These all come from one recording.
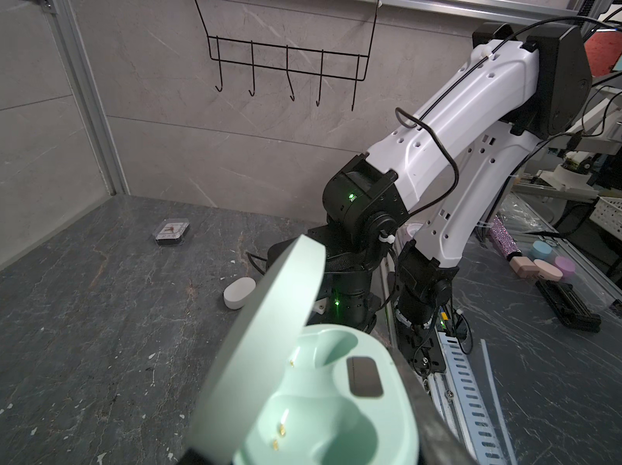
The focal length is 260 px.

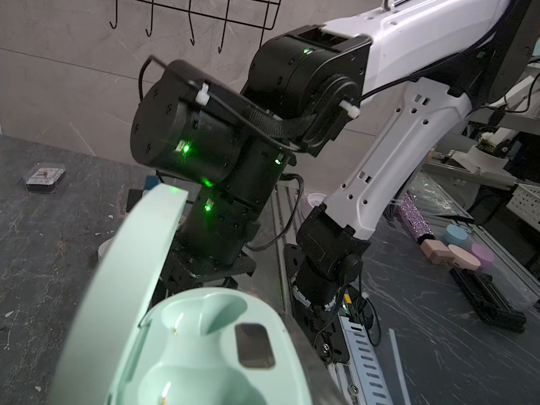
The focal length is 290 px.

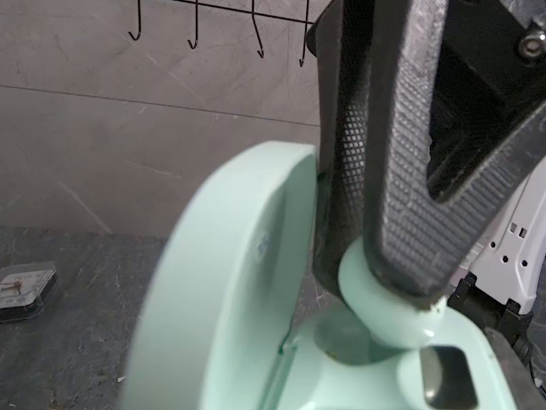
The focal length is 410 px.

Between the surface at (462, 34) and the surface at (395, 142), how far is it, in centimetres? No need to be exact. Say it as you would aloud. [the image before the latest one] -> twelve centimetres
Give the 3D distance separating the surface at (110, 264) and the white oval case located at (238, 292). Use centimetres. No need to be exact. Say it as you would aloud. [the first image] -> twenty-eight centimetres
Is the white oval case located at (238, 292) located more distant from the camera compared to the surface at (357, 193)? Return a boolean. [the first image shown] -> true
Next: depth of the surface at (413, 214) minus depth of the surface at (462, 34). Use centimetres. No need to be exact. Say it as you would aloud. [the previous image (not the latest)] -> forty-nine centimetres
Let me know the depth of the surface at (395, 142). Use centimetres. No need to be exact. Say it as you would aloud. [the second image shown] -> thirty-eight centimetres
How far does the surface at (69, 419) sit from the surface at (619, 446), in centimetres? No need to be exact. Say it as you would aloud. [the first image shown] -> seventy-two centimetres
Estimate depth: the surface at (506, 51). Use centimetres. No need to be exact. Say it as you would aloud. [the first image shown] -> twenty-four centimetres
